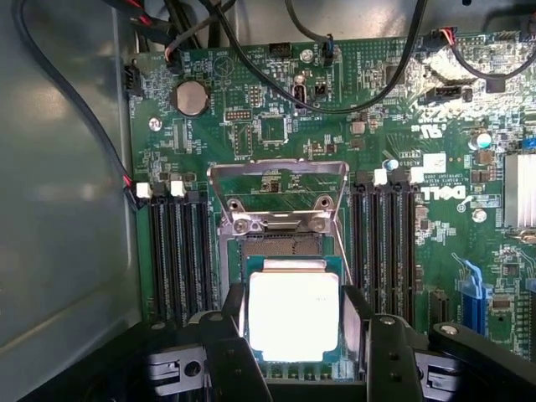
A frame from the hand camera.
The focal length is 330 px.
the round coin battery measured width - 0.9 in
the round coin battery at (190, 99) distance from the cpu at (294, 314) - 5.4 in
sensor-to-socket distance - 7.9 in
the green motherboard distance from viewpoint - 7.9 in
